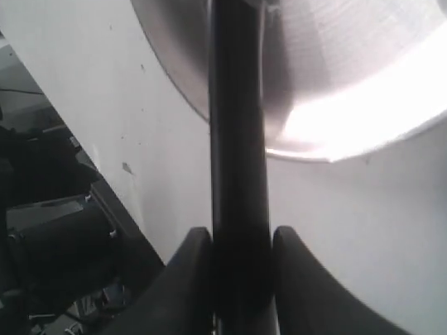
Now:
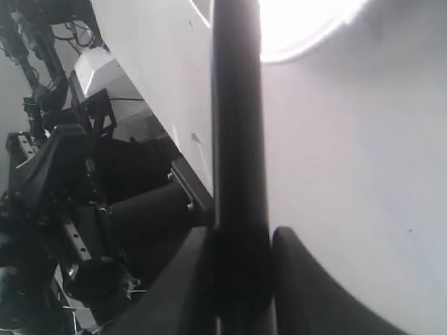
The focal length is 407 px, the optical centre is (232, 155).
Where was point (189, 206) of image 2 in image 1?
[112, 234]
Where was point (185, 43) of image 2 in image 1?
[129, 78]
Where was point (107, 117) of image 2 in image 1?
out of view
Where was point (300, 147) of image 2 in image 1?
hidden
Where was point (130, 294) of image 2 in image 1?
[40, 329]
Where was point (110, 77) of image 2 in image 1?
out of view
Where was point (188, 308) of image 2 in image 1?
on the gripper
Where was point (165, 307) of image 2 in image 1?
on the gripper
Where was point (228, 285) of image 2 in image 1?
on the gripper
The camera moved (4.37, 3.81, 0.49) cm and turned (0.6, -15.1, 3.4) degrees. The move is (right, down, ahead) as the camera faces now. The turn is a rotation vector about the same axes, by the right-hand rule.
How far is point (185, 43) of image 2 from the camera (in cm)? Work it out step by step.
Match in image 1: (129, 78)
Lens distortion: small
Without the rotation = (129, 78) rotated by (-0.6, 15.1, -3.4) degrees = (234, 88)
Disparity in x = 234 − 185 = 49 px
Pixels from centre = 234 − 232 = 2 px
Depth = (focal length × move right − pixels from centre × move ahead) / disparity = (407 × 4.37 − 2 × 0.49) / 49 = (1778.59 − 0.98) / 49 = 1777.61 / 49 = 36.3 cm
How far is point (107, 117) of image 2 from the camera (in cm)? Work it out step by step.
Match in image 1: out of view, so can't triangulate
Estimated depth ≈ 149.2 cm
